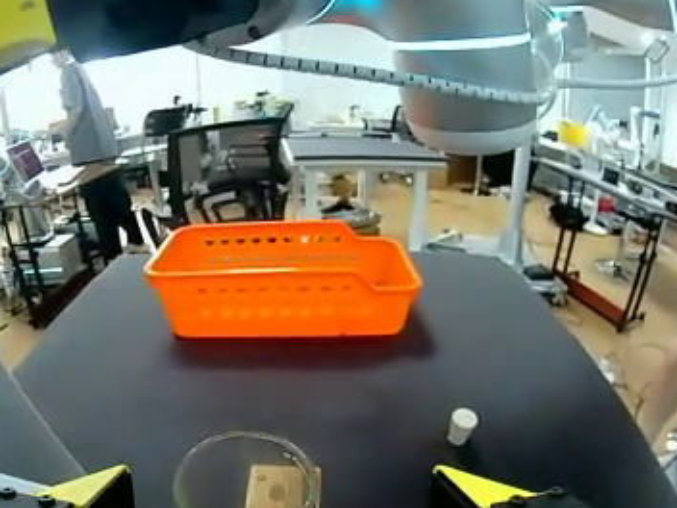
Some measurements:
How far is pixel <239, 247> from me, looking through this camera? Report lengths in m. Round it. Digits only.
0.54

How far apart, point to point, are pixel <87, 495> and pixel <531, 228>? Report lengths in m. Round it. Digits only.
3.93

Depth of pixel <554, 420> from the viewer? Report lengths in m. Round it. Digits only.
0.33

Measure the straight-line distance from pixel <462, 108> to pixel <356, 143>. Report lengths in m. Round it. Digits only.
1.91

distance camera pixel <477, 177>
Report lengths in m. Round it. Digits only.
4.46

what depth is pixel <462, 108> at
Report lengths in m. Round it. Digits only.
0.24

